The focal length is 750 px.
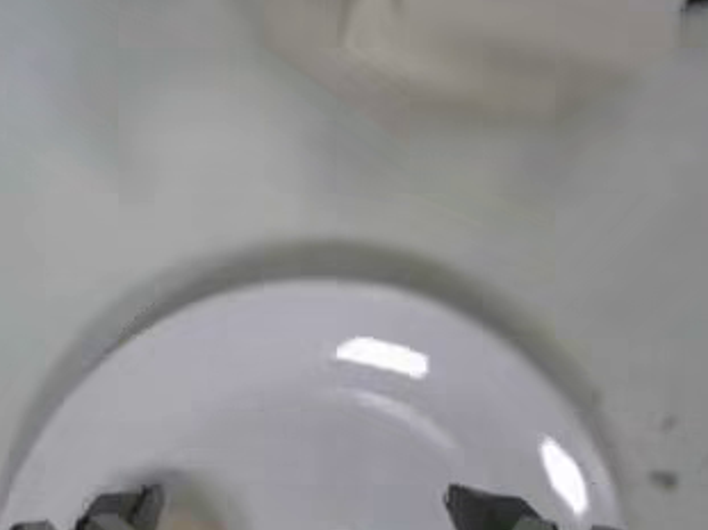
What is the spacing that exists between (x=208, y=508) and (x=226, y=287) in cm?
10.9

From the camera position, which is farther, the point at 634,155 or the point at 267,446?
the point at 634,155

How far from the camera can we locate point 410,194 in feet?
1.29

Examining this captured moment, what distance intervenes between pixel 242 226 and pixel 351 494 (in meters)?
0.14

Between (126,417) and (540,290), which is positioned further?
(540,290)

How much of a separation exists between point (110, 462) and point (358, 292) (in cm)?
14.5

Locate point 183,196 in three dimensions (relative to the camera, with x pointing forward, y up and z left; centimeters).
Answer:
(37.2, 3.4, 8.7)

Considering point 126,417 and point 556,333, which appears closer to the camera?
point 126,417

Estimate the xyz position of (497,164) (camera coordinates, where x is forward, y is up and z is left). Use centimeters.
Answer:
(40.2, 5.1, -7.3)

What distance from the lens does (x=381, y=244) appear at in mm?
385

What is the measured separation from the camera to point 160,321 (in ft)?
1.13

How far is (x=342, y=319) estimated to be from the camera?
0.36m

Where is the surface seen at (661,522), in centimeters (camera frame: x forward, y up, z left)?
(38.9, -13.2, -15.6)

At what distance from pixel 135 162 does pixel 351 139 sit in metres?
0.11

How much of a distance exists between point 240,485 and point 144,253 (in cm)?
12.4

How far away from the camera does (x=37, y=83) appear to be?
36.7cm

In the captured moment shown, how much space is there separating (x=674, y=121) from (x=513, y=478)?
0.21 meters

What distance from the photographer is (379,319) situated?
1.204 feet

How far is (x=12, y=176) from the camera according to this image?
0.36 m

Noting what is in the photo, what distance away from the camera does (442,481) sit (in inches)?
14.57

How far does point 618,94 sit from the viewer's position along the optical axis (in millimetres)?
418
